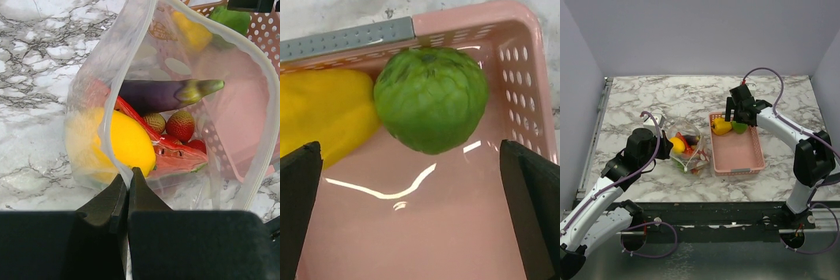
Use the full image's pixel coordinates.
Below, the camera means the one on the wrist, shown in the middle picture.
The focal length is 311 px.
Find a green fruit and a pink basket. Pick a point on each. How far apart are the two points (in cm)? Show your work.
Green fruit: at (431, 99), depth ~ 17.9 cm
Pink basket: at (528, 67), depth ~ 17.5 cm
Offset in the image plane ~ 5.8 cm
Depth offset = 17.9 - 17.5 = 0.4 cm
Total distance = sqrt(offset in the image plane**2 + depth offset**2) = sqrt(5.8**2 + 0.4**2) = 5.8 cm
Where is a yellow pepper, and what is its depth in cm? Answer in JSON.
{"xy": [303, 111], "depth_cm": 19.0}
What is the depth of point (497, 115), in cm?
25.0
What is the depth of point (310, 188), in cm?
13.3
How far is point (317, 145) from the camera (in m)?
0.146
